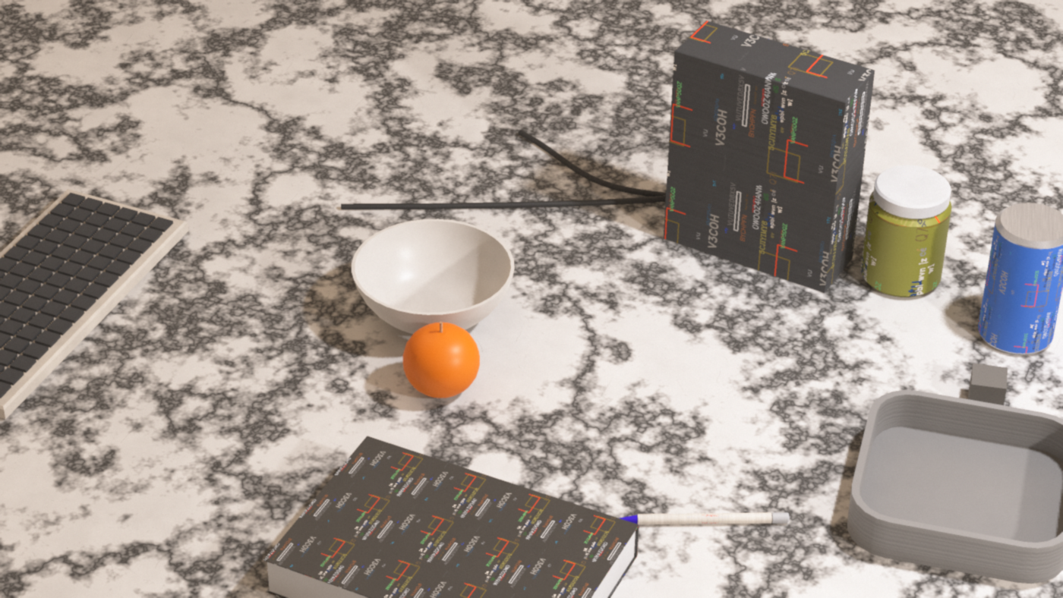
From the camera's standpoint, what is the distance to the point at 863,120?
2065mm

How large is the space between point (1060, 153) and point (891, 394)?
0.483 metres

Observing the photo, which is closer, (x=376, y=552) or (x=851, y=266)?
(x=376, y=552)

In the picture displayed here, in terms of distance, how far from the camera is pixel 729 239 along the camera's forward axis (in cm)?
215.0

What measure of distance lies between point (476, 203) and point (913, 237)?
0.418m

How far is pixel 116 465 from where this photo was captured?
1.923 meters

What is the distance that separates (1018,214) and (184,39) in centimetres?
92.7

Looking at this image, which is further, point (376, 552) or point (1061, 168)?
point (1061, 168)

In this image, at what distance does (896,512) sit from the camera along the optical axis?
1886mm

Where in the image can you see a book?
(444, 536)

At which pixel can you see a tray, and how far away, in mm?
(960,486), 1912 mm

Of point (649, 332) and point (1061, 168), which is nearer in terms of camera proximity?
point (649, 332)

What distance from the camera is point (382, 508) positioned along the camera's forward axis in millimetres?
1834

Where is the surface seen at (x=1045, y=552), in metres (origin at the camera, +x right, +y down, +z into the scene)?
(0.396, 0.196, 1.809)

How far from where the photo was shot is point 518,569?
70.15 inches

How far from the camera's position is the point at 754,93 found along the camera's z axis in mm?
2049

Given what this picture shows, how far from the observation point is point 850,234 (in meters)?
2.138

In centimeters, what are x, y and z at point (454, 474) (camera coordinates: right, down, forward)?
(-6.1, 14.0, 186.8)

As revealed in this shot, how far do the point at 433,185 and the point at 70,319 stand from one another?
0.391m
